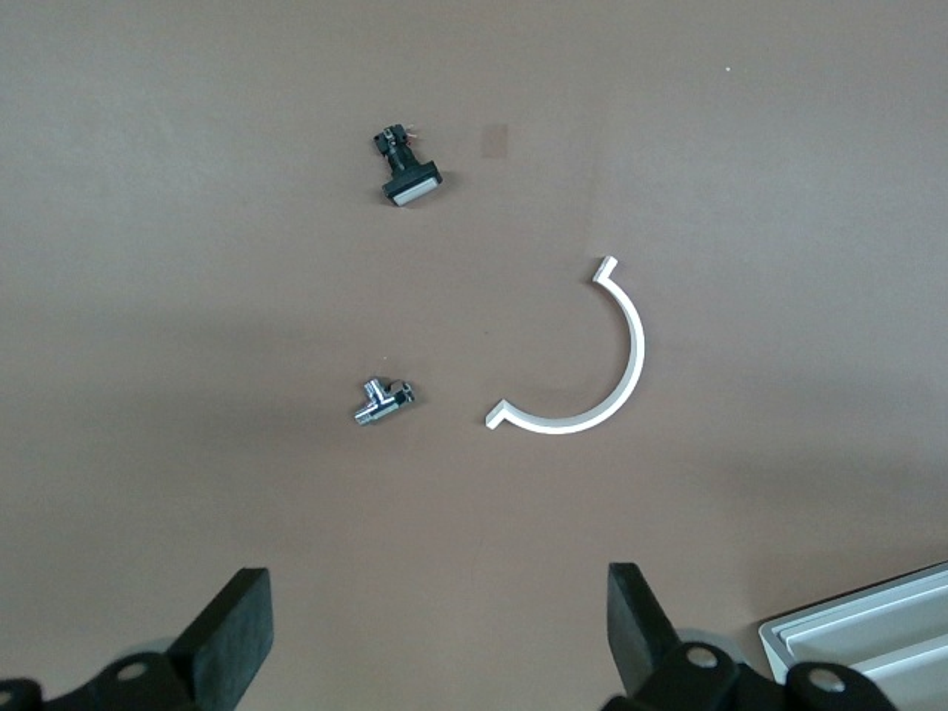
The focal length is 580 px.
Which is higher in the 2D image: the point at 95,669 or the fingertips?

In the 2D image, the fingertips appear higher than the point at 95,669.

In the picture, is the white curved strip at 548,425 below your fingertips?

No.

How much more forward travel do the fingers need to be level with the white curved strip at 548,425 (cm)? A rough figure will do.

For the fingertips to be even with the white curved strip at 548,425, the arm must advance 39 cm.

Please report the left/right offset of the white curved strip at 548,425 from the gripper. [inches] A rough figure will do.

The off-center distance of the white curved strip at 548,425 from the gripper centerline is 3 in to the right.

